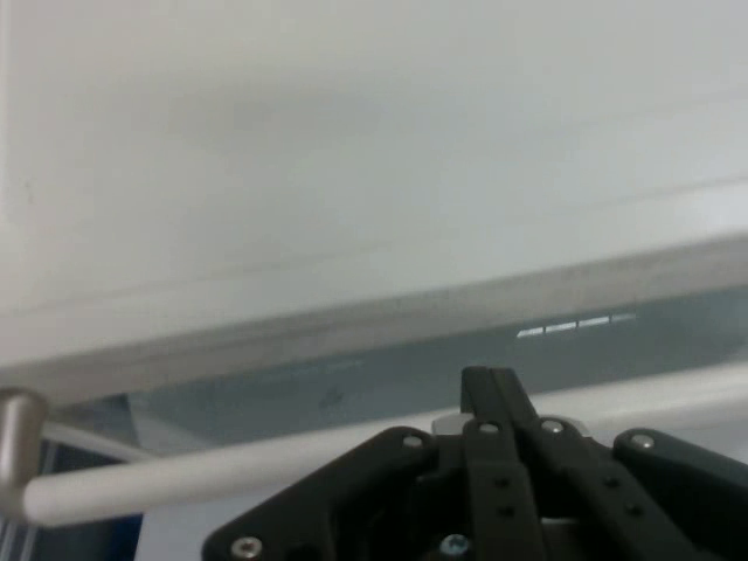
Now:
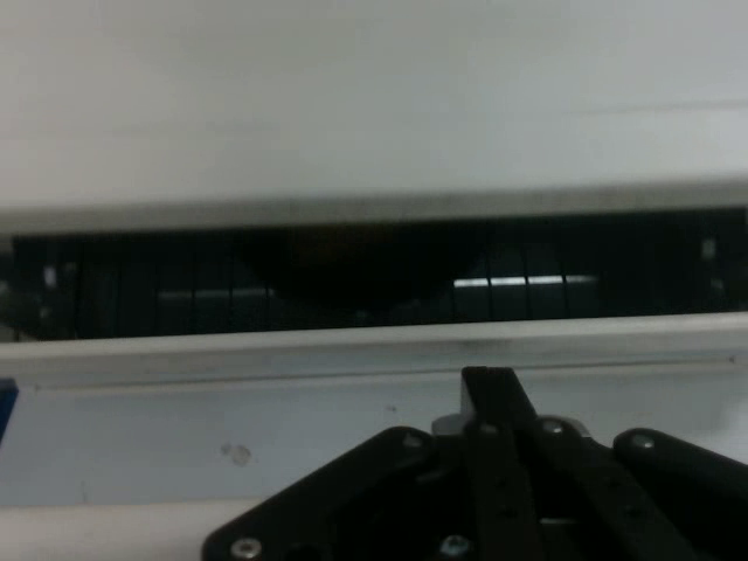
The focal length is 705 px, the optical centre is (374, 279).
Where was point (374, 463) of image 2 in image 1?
on the gripper
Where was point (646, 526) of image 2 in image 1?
on the gripper
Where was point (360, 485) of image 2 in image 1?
on the gripper
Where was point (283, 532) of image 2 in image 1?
on the gripper
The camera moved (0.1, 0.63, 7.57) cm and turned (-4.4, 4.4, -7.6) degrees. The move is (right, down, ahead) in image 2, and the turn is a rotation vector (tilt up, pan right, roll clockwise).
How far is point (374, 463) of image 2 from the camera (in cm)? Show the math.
Same point in image 1: it moves with the camera, so can't triangulate
Estimated depth ≈ 12.4 cm
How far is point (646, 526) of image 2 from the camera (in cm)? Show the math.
Same point in image 1: it moves with the camera, so can't triangulate
Estimated depth ≈ 10.0 cm
